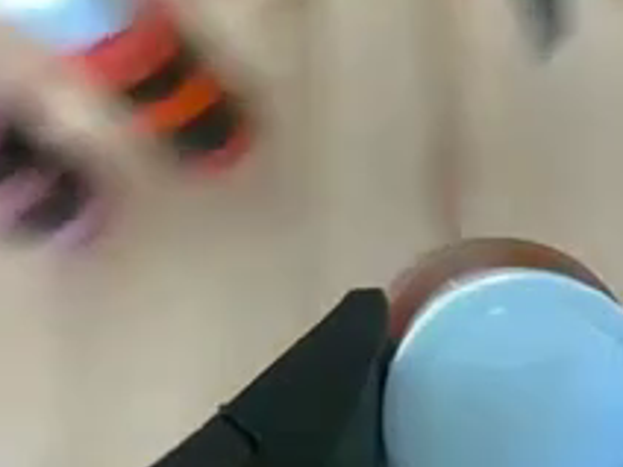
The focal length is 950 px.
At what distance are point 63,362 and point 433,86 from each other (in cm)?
13.6

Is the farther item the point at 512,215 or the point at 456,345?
the point at 512,215

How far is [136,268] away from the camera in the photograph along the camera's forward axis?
292 millimetres

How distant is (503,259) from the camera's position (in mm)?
102

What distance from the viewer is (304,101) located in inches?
11.57

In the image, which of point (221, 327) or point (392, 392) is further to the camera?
point (221, 327)

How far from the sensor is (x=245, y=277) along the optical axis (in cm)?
28.2

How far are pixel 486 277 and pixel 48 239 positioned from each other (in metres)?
0.215

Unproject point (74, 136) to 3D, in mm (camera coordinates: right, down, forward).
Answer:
(-74, -31, 310)

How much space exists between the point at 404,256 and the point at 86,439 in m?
0.103

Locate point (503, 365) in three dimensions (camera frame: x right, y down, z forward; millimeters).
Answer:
(18, 12, 90)

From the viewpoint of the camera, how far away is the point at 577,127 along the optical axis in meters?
0.269

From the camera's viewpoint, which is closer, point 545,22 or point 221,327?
point 545,22

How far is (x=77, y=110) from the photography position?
1.027 feet

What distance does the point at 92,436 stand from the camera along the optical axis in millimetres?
281

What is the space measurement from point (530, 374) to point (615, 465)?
0.012 meters

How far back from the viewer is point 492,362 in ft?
0.294

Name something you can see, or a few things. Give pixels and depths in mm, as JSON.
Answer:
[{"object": "small brown bottle", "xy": [524, 412], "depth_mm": 89}]
